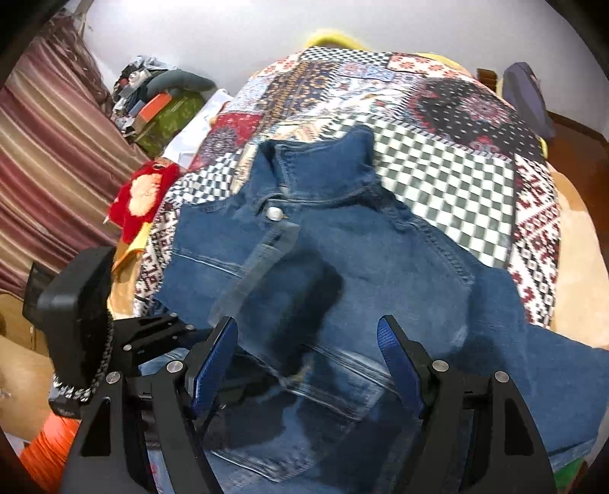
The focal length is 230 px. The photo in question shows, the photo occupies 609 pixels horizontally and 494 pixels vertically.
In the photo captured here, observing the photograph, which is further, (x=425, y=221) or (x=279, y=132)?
(x=279, y=132)

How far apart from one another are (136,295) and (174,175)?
1.333 feet

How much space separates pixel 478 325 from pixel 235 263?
28.2cm

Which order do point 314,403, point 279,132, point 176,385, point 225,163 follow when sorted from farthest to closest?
point 225,163 → point 279,132 → point 314,403 → point 176,385

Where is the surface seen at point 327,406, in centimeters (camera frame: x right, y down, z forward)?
(1.6, 12.5, 16.6)

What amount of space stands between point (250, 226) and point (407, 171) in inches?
8.70

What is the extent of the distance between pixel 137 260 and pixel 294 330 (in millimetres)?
411

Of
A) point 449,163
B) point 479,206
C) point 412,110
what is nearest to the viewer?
point 479,206

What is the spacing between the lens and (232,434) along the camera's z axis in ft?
0.53

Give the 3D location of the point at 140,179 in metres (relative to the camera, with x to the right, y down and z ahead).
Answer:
(-0.530, -0.242, 0.574)

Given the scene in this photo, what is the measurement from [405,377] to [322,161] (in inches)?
9.59

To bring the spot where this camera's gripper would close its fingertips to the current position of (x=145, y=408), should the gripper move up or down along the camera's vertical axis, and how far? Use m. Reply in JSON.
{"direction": "down", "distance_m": 0.020}

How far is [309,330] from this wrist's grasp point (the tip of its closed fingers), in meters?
0.10

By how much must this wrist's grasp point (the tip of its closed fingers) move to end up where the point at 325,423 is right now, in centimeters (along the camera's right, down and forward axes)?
(1.4, 10.6, 3.3)

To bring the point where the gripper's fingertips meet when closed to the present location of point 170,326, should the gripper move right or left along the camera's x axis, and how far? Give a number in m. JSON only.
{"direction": "left", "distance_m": 0.118}

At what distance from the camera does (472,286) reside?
0.602 feet

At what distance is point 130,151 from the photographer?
1269mm

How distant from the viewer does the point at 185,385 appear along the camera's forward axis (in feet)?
0.21

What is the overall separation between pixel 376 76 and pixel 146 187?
699mm

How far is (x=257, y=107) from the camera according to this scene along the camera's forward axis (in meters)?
0.51

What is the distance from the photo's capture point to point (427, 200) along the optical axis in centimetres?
23.6

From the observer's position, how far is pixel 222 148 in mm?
523

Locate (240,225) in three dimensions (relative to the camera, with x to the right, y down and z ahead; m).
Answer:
(-0.099, -0.046, 0.333)

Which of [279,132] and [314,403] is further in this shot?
[279,132]

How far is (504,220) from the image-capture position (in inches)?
7.46

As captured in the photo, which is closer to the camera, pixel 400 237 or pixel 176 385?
pixel 176 385

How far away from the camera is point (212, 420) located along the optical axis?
175 millimetres
